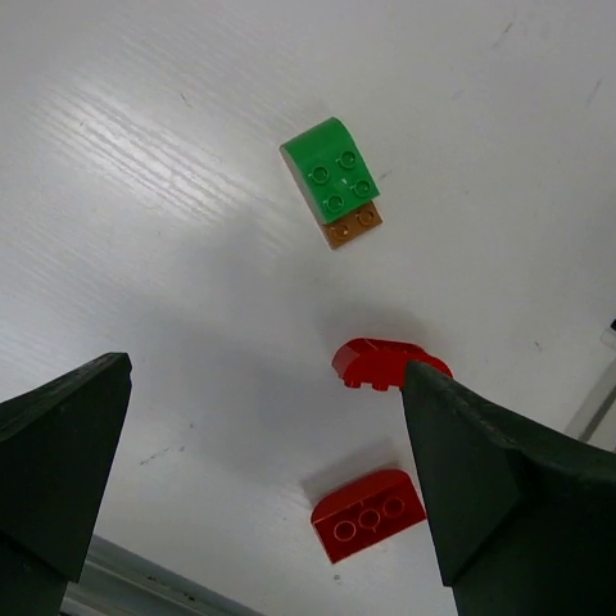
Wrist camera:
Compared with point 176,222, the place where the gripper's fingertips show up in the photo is lower.
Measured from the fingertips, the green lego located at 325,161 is 6 in away.
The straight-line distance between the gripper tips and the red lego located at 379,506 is 7 in.
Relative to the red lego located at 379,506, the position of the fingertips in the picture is higher.
